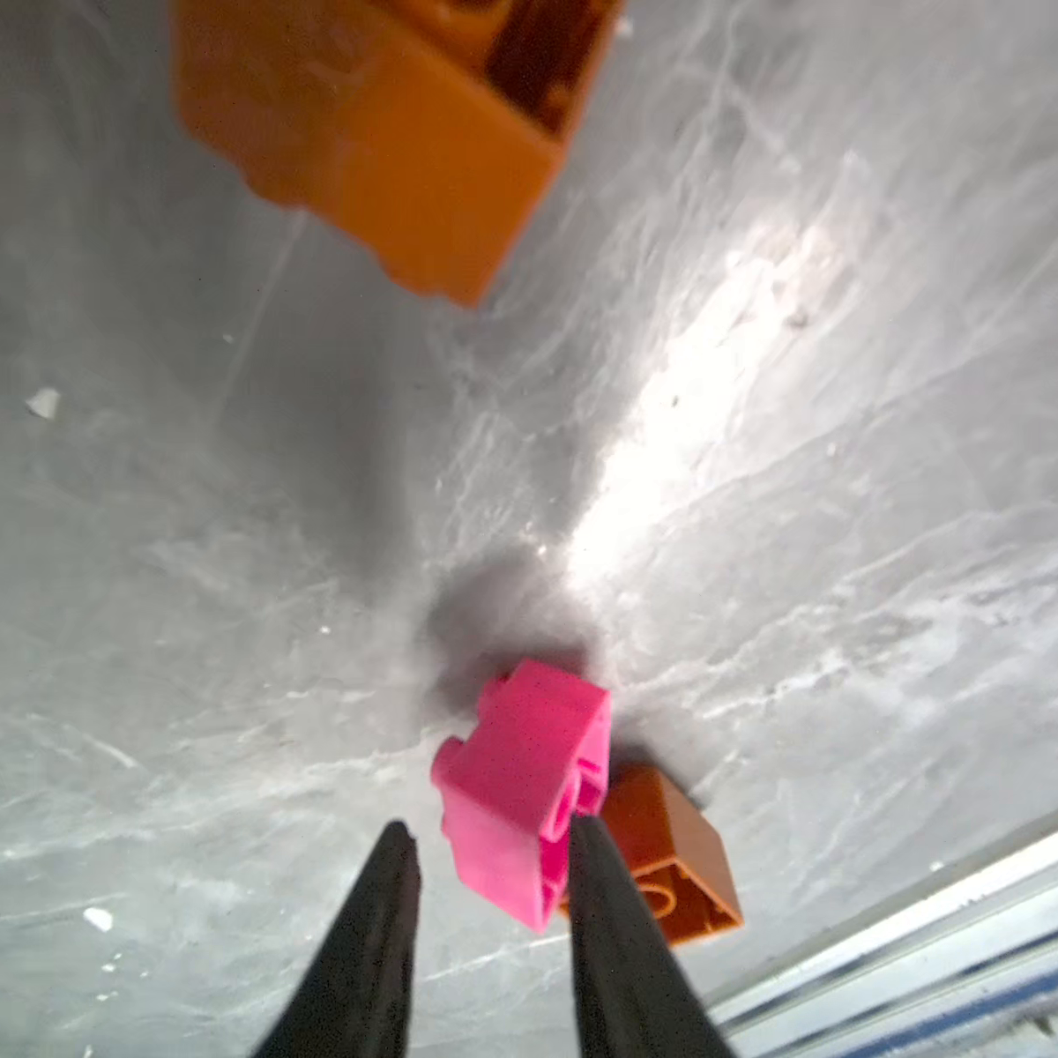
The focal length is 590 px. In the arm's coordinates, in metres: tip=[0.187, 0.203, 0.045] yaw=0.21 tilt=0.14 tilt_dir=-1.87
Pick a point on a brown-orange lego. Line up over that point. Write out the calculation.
Brown-orange lego: pixel (669, 843)
Going straight down, the gripper lands at: (502, 821)
Error right in the image ≈ 0.033 m
Error up in the image ≈ -0.021 m
Image right, in the arm's axes = (cos(yaw), sin(yaw)) = (cos(0.21), sin(0.21)) = (0.978, 0.208)
Image up, in the arm's axes = (-sin(yaw), cos(yaw)) = (-0.208, 0.978)
Move = error right · image right + error up · image up = 0.033 · (0.978, 0.208) + (-0.021) · (-0.208, 0.978) = (0.037, -0.014) m
Target = tip + move = (0.187, 0.203) + (0.037, -0.014) = (0.224, 0.189) m
Length of the move = √(0.037² + (-0.014)²) = 0.040 m
Lined up to begin with (within 0.02 m)? 0.040 ≥ 0.02, so no
